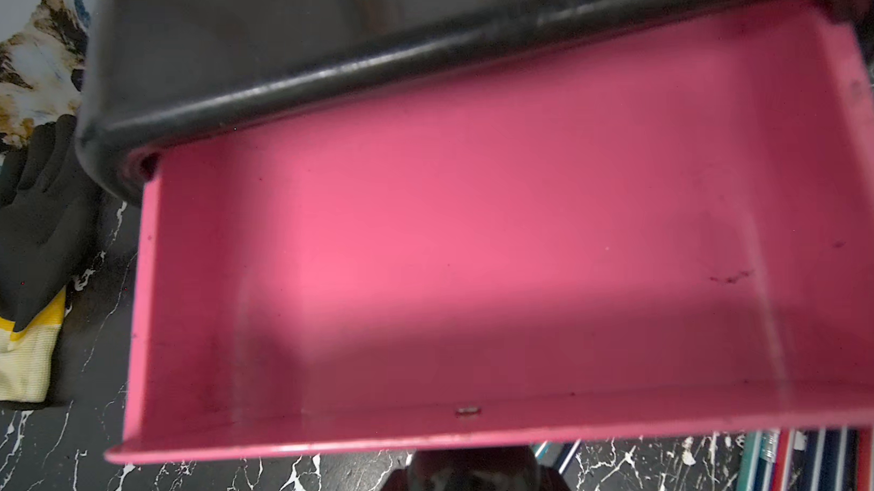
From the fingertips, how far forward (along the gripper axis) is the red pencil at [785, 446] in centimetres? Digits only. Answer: 7.4
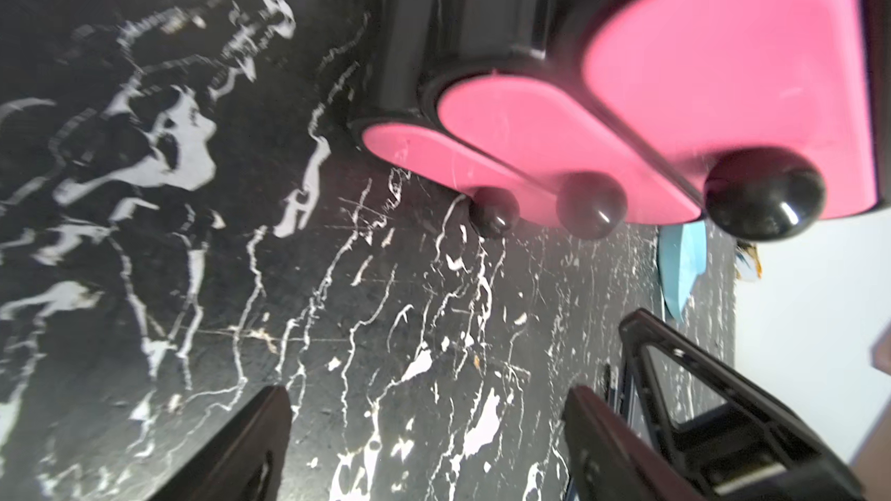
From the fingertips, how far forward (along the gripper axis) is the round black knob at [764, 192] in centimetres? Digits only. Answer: 3.6
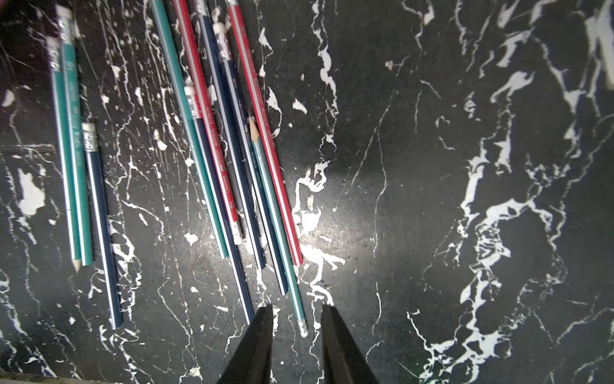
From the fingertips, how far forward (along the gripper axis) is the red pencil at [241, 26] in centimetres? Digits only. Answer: 9.8
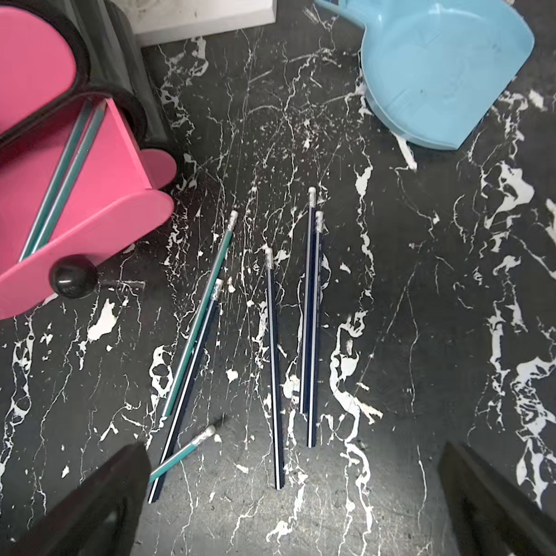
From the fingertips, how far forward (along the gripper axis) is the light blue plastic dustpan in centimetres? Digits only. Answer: 29.2
